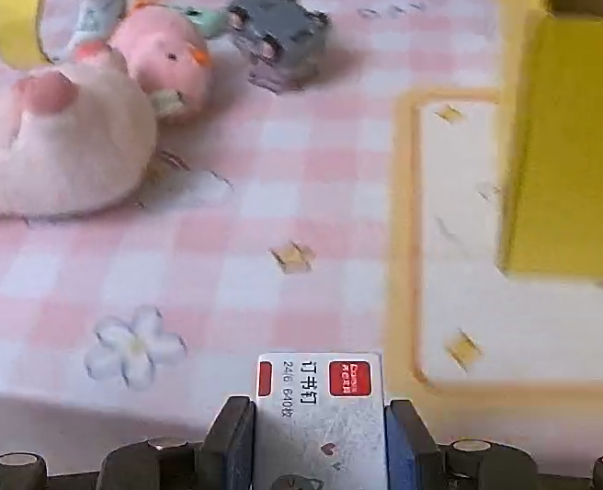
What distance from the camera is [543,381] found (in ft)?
0.796

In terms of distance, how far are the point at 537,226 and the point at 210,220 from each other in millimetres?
149

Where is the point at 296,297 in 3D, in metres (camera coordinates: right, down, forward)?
(-0.002, 0.022, 0.283)

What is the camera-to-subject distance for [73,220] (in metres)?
0.331

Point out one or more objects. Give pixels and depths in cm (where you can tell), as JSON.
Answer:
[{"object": "pink plush toy", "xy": [55, 148], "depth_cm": 28.3}, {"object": "gold tape roll", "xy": [55, 8]}, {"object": "smaller pink plush", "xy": [164, 55], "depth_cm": 35.8}, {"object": "grey toy car", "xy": [274, 33], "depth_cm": 37.1}]

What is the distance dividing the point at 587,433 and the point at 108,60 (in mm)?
271

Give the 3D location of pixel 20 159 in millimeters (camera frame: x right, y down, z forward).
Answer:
(-126, -38, 289)

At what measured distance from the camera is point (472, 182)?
325 mm

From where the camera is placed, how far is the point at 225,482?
0.095m

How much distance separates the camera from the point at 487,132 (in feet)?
1.159

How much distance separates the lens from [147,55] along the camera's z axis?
14.15 inches

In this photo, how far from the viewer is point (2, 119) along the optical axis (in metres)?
0.286

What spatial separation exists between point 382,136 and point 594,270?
13.5 cm

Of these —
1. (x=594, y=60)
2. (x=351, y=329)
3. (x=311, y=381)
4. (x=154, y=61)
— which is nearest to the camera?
(x=311, y=381)

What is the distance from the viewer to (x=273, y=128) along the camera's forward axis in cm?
37.0

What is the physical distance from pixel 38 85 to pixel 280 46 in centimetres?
14.3

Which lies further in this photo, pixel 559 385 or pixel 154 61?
pixel 154 61

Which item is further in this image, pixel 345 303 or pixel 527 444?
pixel 345 303
